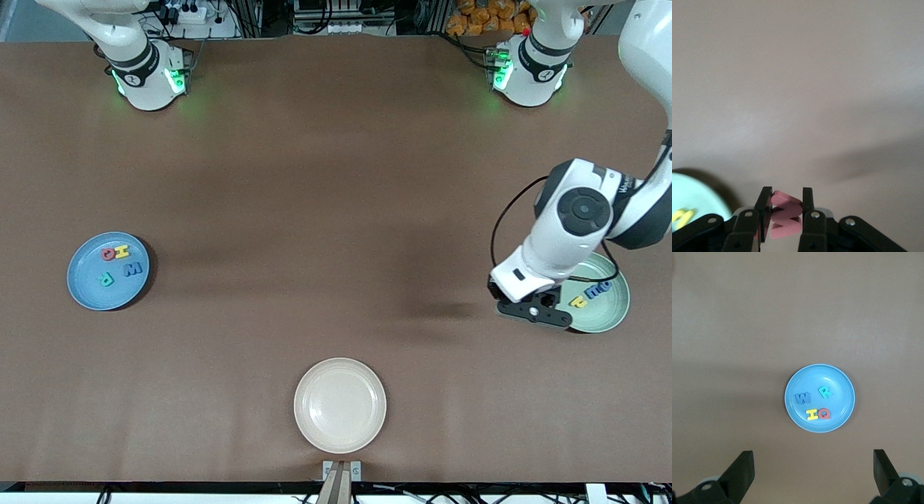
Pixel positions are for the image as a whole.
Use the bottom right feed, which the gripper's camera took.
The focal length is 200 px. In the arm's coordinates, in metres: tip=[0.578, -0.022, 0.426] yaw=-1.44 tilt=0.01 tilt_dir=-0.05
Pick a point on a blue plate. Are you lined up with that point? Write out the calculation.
Blue plate: pixel (840, 383)
Spot straight below the gripper: (822, 383)
Error right in the picture ≈ 0.051 m
Error up in the picture ≈ -0.002 m
Picture right, in the arm's axes = (cos(yaw), sin(yaw)) = (cos(-1.44), sin(-1.44)) = (0.130, -0.991)
Picture up, in the arm's axes = (-sin(yaw), cos(yaw)) = (0.991, 0.130)
Move = error right · picture right + error up · picture up = 0.051 · (0.130, -0.991) + (-0.002) · (0.991, 0.130) = (0.005, -0.051) m
Target = tip + move = (0.578, -0.022) + (0.005, -0.051) = (0.583, -0.073) m
Length of the move = √(0.005² + (-0.051)²) = 0.051 m
Lined up (within 0.02 m)? 0.051 ≥ 0.02, so no
